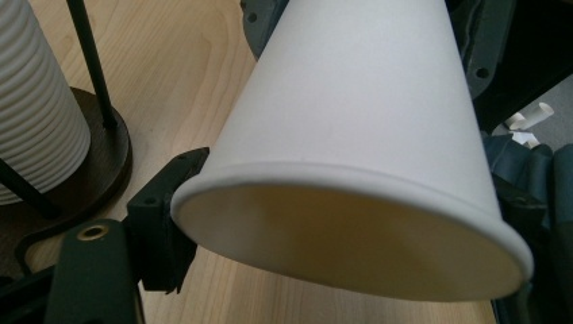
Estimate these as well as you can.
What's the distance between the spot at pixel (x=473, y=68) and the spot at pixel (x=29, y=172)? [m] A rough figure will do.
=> about 0.19m
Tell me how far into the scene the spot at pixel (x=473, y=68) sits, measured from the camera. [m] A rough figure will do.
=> about 0.09m
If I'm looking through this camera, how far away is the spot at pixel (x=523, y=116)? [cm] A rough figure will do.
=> about 125cm
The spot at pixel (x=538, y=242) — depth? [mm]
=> about 60mm
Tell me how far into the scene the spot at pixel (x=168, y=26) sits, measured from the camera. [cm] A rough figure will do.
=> about 28cm
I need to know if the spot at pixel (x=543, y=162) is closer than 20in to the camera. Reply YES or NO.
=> YES
